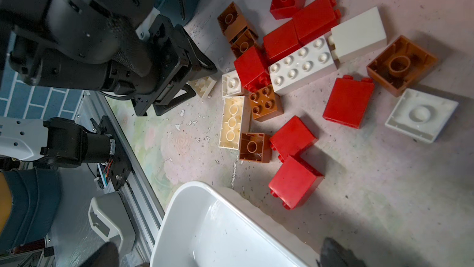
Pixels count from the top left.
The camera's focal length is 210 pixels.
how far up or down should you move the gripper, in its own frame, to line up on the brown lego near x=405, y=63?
Up 2.3 in.

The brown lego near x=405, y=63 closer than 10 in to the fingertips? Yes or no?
Yes.

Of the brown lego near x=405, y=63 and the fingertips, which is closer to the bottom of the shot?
The fingertips.

